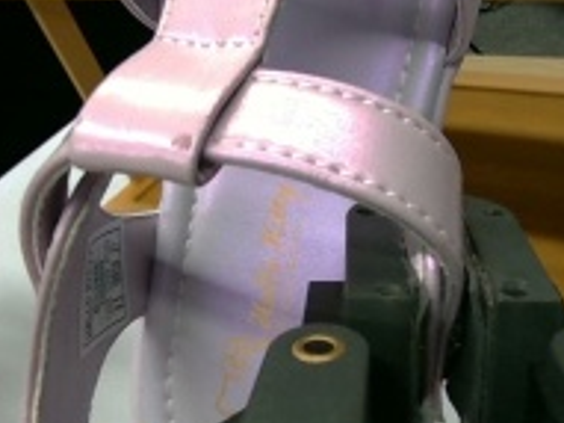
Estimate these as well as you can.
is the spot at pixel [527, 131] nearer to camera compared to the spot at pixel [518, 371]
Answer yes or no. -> no
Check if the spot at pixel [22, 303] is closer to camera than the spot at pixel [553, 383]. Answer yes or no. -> no
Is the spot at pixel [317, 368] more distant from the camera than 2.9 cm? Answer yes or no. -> yes
